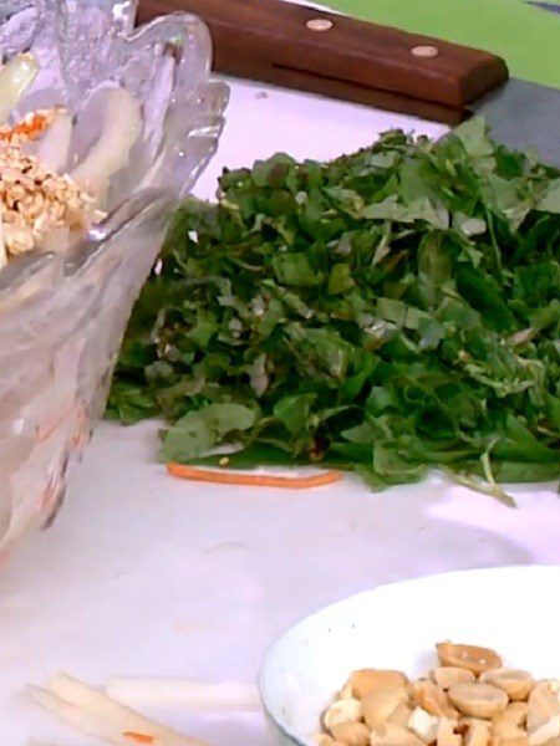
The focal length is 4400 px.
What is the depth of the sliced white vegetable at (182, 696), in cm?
101.5
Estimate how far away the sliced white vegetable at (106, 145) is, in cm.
111.9
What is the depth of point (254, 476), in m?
1.130
